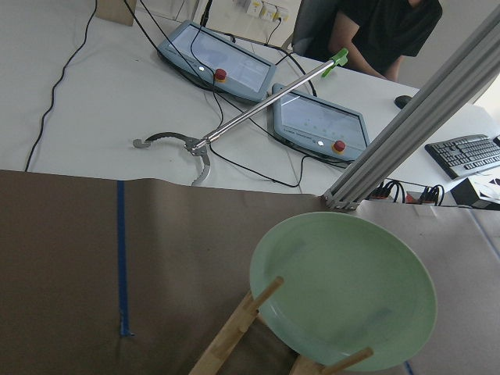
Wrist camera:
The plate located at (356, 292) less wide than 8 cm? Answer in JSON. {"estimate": false}
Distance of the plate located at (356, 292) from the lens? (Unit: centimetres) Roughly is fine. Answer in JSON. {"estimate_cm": 39}
